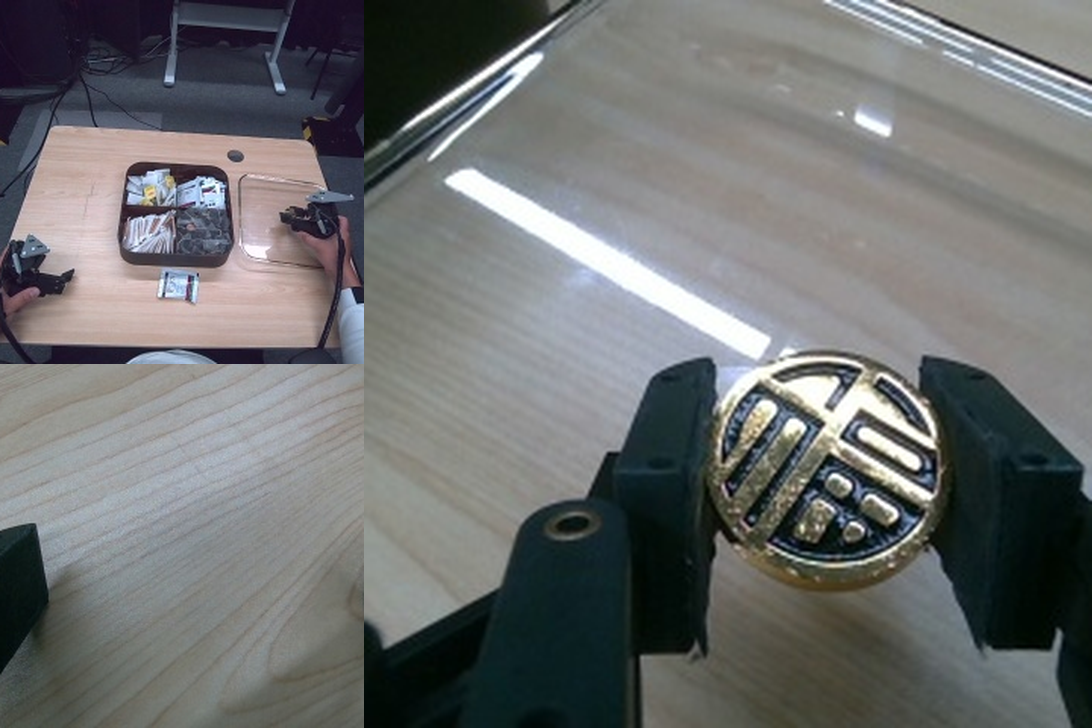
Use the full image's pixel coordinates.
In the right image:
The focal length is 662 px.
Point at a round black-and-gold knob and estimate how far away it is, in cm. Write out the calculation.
Position in the image: (826, 468)
Opposite edges: (829, 353), (829, 587)
Size in pixels = 587 - 353 = 234 px
Real size ~ 3.2 cm
Depth = focal length * real size / size in pixels = 662 * 3.2 / 234 = 9.1 cm
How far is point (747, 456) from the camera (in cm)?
8.9
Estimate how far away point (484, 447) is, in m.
0.144
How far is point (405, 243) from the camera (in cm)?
17.6
